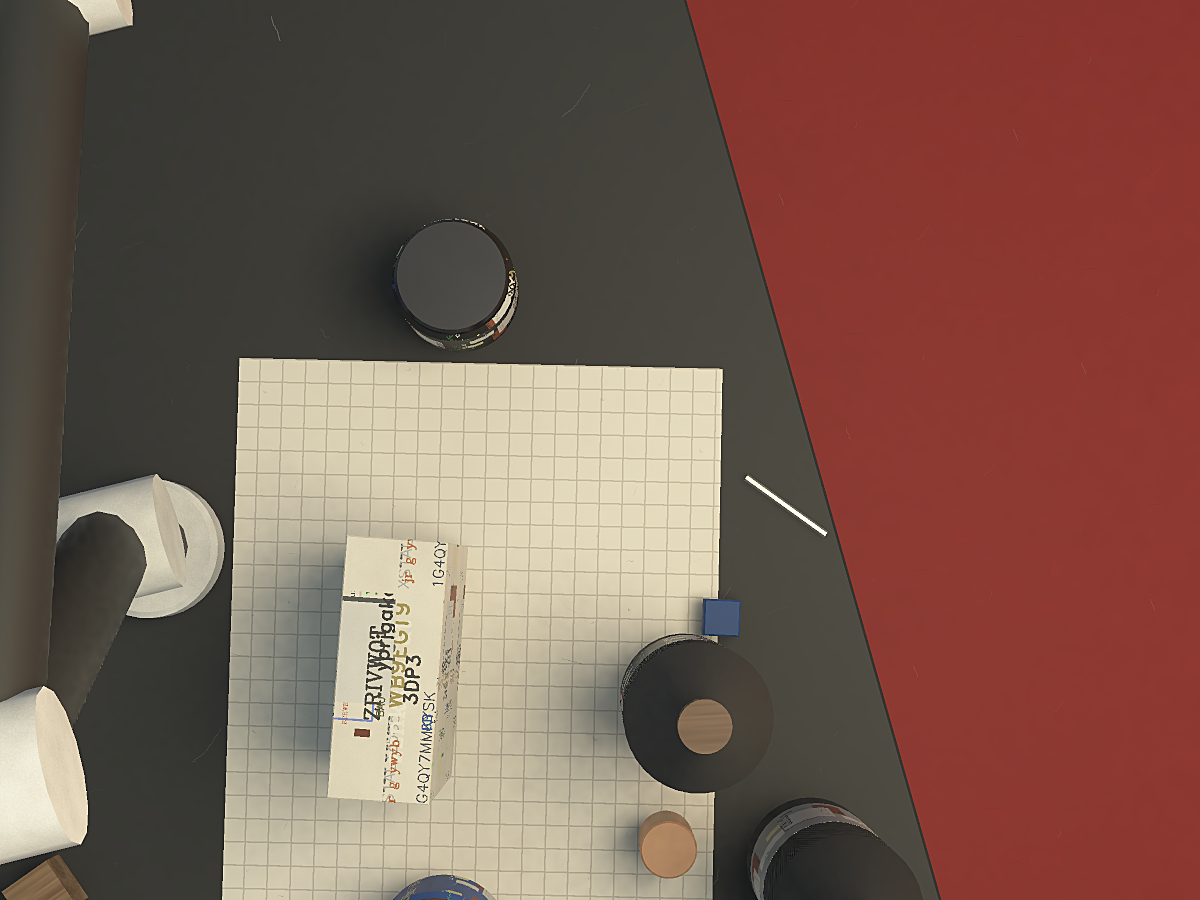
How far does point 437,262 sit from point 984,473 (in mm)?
1177

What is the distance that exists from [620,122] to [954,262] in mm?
1021

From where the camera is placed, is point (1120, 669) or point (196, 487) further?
point (1120, 669)

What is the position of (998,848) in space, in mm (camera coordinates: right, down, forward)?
(441, 441, 2472)

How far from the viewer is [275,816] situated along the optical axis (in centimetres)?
153.5

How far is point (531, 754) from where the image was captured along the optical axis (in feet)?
5.05

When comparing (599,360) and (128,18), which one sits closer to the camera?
(128,18)

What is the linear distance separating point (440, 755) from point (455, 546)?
132 mm

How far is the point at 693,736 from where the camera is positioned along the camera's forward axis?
122.9 cm

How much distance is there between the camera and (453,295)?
1457mm

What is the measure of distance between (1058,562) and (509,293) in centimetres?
118.7

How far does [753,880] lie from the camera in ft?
4.82

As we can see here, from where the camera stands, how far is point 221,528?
60.77 inches

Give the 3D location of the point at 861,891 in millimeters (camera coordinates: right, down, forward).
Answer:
(147, 248, 1255)

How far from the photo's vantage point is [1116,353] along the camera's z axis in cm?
250.5

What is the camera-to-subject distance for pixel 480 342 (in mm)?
1516

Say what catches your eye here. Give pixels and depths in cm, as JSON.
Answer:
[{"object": "bottle", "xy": [695, 713], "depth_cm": 123.0}, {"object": "block", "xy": [721, 617], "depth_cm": 151.9}]

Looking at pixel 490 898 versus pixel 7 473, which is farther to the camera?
pixel 490 898
